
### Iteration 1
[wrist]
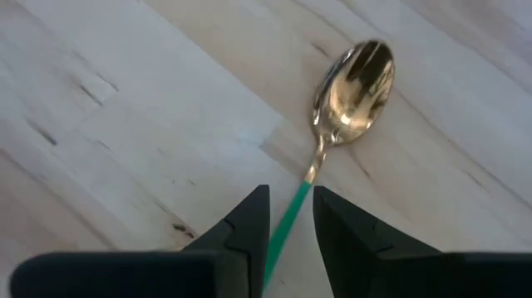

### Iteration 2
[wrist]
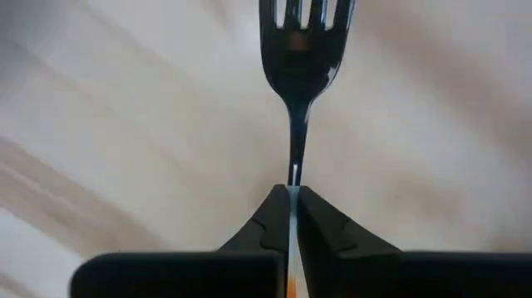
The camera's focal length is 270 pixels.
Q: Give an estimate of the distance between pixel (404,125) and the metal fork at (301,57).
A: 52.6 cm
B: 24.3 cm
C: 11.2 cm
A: C: 11.2 cm
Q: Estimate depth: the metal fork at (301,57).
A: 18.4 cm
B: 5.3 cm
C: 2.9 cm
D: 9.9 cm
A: D: 9.9 cm
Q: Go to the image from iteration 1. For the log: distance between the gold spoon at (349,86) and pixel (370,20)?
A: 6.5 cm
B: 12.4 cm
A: A: 6.5 cm
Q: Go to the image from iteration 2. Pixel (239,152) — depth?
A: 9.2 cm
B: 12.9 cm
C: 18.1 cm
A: C: 18.1 cm
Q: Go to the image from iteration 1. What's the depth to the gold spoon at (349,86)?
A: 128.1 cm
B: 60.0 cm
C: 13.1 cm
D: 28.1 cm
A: C: 13.1 cm
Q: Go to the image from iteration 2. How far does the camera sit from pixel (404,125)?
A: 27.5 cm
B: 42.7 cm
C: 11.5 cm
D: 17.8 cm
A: D: 17.8 cm
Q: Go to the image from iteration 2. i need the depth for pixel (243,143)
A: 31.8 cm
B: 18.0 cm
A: B: 18.0 cm
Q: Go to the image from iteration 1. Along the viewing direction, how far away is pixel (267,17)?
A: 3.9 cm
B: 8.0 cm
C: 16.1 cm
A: C: 16.1 cm
